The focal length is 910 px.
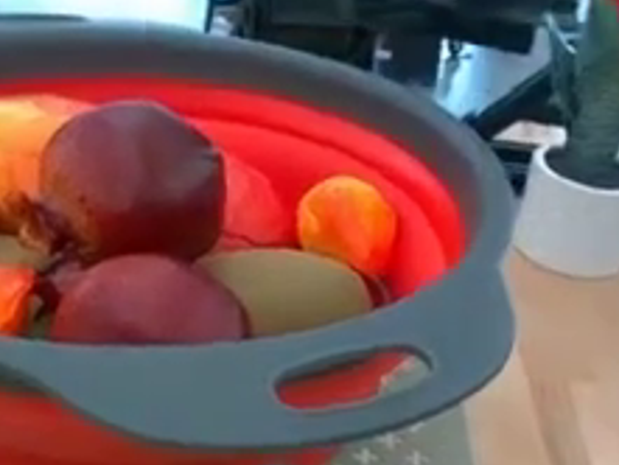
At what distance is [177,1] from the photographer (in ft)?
12.05

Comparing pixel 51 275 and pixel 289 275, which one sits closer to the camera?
pixel 51 275

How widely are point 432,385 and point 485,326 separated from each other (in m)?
0.03

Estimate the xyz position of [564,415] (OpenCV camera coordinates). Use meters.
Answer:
(0.157, 0.113, 0.536)

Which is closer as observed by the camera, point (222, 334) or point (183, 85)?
point (222, 334)

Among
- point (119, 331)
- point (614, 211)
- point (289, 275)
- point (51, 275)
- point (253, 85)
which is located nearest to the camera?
point (119, 331)

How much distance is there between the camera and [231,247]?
0.29m

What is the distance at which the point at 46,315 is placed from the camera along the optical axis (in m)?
0.23

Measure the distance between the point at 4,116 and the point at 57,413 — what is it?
4.74 inches

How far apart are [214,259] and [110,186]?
42 mm

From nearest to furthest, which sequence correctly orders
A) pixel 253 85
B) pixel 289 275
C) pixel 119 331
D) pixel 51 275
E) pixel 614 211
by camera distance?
pixel 119 331 < pixel 51 275 < pixel 289 275 < pixel 253 85 < pixel 614 211

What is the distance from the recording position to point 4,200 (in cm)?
26.5

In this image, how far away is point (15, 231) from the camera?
265 mm

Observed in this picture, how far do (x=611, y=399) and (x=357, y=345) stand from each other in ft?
1.38

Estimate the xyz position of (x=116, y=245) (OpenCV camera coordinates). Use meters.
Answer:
(-0.047, 0.004, 0.238)

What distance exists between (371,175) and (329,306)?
0.231 feet

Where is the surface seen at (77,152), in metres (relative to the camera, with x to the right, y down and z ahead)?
(-0.056, -0.019, 0.242)

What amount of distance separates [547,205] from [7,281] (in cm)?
52.4

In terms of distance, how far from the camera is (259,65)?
341 millimetres

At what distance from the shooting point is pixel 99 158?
24.1cm

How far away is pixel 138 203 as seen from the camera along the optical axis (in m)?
0.24

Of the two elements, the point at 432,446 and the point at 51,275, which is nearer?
the point at 51,275

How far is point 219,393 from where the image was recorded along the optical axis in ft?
0.55
